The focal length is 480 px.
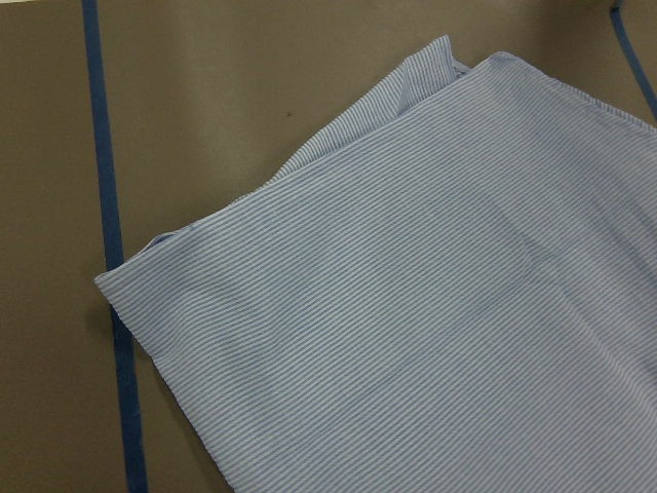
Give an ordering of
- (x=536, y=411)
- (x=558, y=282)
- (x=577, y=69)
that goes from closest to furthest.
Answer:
(x=536, y=411) → (x=558, y=282) → (x=577, y=69)

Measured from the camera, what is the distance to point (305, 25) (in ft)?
1.136

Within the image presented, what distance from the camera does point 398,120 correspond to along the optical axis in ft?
1.058

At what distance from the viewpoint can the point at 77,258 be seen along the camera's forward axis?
274mm

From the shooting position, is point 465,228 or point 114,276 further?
point 465,228

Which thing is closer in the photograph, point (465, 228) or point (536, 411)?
point (536, 411)

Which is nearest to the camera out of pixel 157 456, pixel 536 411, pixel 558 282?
pixel 157 456

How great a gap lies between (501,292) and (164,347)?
201 mm

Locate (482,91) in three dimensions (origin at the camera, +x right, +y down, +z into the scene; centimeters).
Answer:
(11.1, -11.3, 34.3)

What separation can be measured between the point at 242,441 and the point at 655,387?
0.243m

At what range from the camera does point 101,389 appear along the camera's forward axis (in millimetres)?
252

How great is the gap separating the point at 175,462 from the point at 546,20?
15.88 inches

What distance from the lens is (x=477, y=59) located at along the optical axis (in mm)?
354

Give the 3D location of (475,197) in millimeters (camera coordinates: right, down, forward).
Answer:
(97, -34, 314)

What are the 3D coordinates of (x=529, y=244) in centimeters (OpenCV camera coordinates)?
(12.9, -0.3, 30.7)

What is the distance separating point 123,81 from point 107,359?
17.9 centimetres

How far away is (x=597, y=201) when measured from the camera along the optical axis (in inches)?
12.75

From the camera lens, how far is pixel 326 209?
0.971ft

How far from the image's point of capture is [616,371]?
0.285m

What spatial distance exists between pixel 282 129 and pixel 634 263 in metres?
0.248

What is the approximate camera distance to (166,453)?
246 mm

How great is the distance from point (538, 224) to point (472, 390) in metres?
0.120

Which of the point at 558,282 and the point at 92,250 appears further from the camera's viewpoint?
the point at 558,282
